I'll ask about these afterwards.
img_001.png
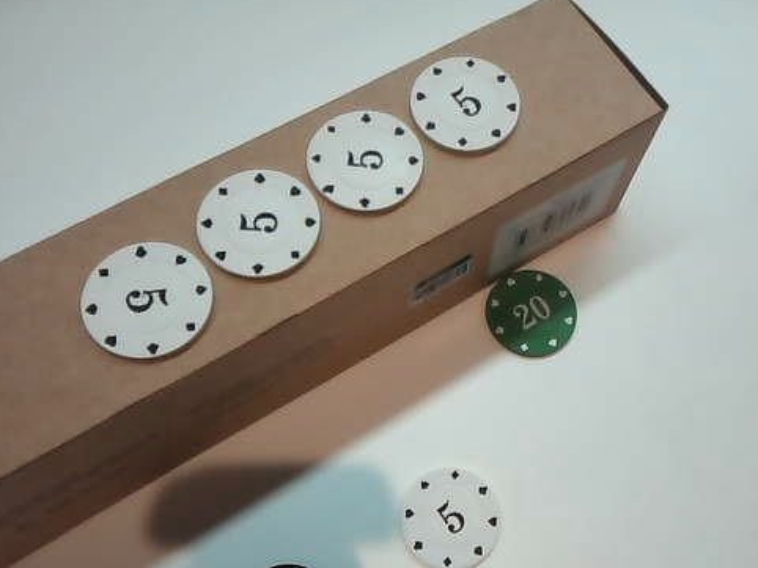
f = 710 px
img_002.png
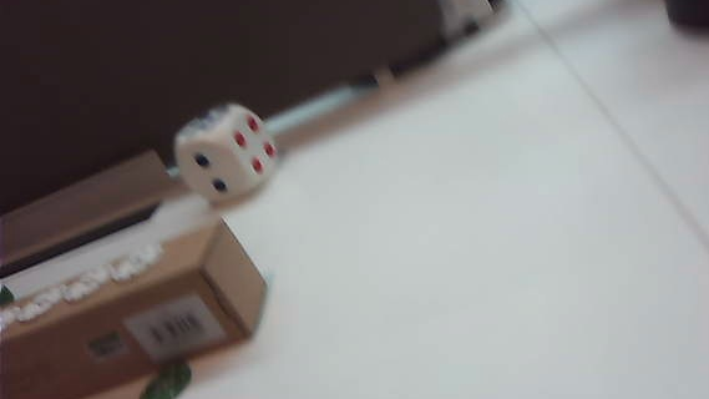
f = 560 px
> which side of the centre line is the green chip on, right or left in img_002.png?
left
